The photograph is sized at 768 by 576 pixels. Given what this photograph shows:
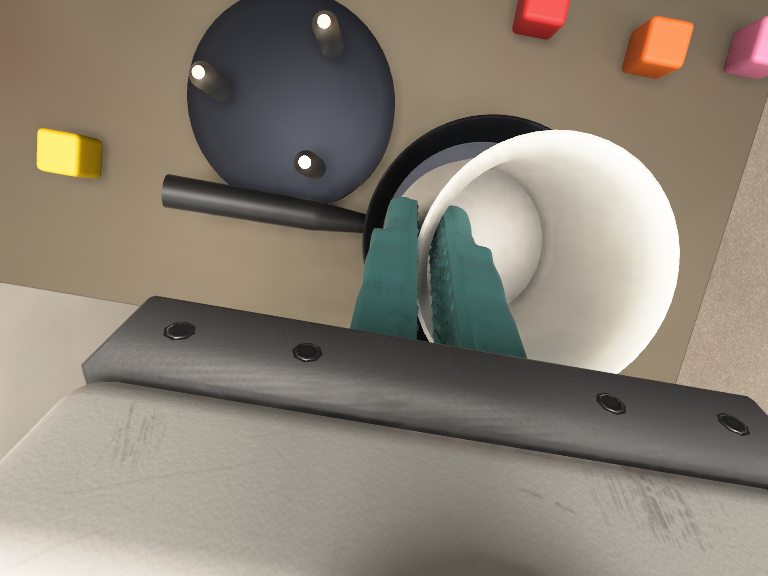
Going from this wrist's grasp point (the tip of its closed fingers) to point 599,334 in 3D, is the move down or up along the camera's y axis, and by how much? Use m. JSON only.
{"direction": "down", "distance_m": 0.045}

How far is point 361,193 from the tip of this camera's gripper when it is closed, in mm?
167

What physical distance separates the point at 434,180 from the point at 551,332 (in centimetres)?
9.3

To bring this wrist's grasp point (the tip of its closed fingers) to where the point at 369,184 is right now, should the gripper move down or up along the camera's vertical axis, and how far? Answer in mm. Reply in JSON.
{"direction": "up", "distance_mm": 56}

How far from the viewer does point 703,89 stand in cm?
32.4

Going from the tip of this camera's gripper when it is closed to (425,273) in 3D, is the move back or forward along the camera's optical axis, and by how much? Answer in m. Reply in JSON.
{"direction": "back", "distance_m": 0.021}

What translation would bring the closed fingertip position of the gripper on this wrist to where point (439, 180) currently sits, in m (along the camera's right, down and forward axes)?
(0.008, -0.023, 0.010)

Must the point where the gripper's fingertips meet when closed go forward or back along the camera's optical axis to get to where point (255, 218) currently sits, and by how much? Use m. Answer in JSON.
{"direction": "forward", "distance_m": 0.108}

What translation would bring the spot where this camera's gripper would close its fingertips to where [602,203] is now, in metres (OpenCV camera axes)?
(0.076, -0.011, 0.001)

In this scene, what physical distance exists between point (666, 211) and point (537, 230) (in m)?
0.11

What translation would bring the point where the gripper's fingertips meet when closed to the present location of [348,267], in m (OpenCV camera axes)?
(-0.046, 0.009, 0.166)

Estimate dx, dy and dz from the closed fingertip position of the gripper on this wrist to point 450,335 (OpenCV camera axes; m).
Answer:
(0.000, 0.037, -0.075)

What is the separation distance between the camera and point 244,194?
285mm

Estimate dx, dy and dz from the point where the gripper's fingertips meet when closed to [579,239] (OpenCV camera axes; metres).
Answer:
(0.083, 0.001, 0.037)

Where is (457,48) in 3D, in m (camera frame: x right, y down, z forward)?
(0.054, -0.177, 0.319)

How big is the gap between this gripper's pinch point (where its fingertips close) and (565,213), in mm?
91

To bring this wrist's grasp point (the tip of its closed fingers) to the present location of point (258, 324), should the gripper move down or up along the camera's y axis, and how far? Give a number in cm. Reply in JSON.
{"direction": "down", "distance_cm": 3.2}

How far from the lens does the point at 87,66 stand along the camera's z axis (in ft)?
1.06

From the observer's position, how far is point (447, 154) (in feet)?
1.08

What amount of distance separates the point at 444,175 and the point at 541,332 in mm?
92
